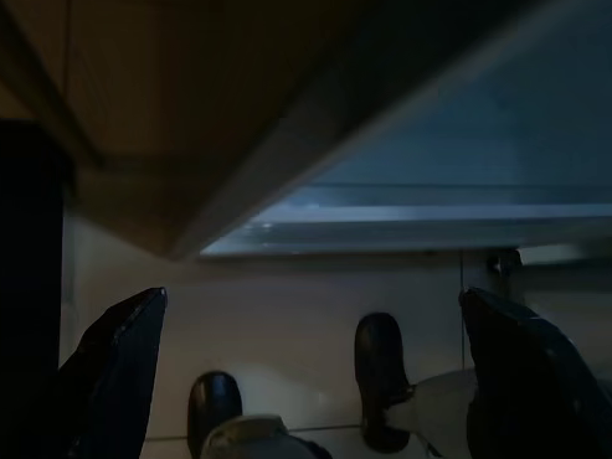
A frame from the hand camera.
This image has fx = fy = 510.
**From where this photo was taken, how far away is pixel (x=508, y=266)?**
73.7 cm.

**Pixel (x=75, y=254) is how far from the camera?**
60.1 cm.

**Pixel (x=241, y=398) — depth?**
62.6 cm.

**Out of pixel (x=134, y=393) and pixel (x=80, y=135), which is closer in?**
Pixel (x=134, y=393).

**If you measured straight from pixel (x=134, y=393) to pixel (x=80, y=135) with a ruler, what would you get?**
53.2 cm.

**Is the distance from the camera to pixel (x=119, y=347) greater than the distance to pixel (x=426, y=387)?**
Nope.

